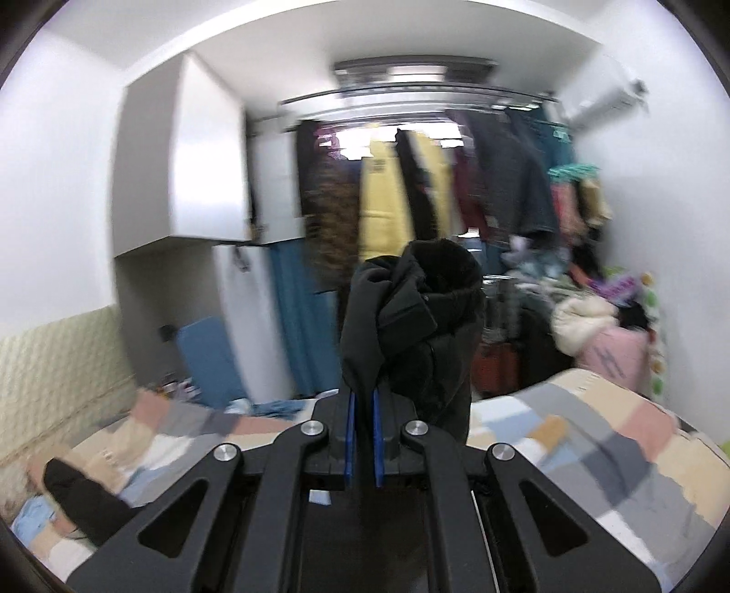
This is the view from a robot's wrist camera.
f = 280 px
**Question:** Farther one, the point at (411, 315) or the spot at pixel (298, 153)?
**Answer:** the spot at pixel (298, 153)

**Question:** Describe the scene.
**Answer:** A gripper holds up a bunched black garment above a bed in a bright, white-walled room. Behind it, clothes hang from an overhead rail, with more clothes and bags piled below. A white cabinet is mounted high on the left, and an air conditioner is on the right wall.

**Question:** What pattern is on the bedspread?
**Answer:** Multicolored pastel checks

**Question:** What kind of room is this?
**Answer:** A bedroom

